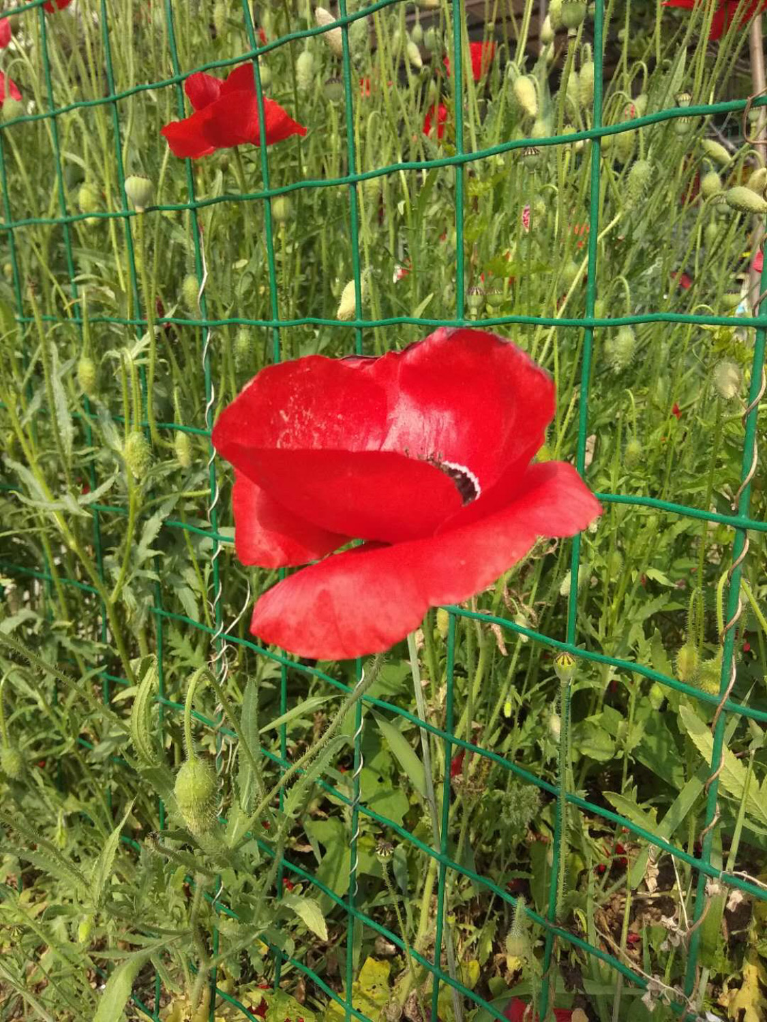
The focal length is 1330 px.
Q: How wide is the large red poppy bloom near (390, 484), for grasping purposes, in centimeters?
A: 8.4
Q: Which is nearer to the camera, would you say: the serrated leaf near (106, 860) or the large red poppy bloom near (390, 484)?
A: large red poppy bloom
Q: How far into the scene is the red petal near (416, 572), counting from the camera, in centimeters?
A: 30.2
